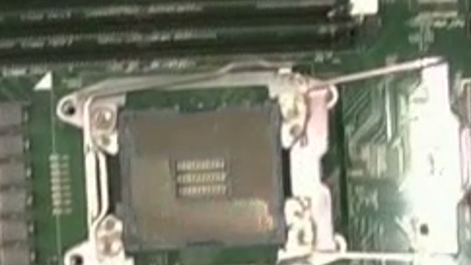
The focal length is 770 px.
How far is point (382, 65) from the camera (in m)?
0.282
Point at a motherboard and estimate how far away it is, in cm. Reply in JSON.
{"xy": [121, 188], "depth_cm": 28.0}
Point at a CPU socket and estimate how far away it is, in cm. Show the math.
Position in the image: (205, 164)
Opposite edges: (86, 183), (321, 170)
Size in pixels = sqrt((321 - 86)^2 + (183 - 170)^2) = 235 px
Real size ≈ 8.5 cm
Depth = focal length * real size / size in pixels = 770 * 8.5 / 235 = 27.9 cm
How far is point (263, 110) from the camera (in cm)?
27.9
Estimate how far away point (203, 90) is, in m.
0.281
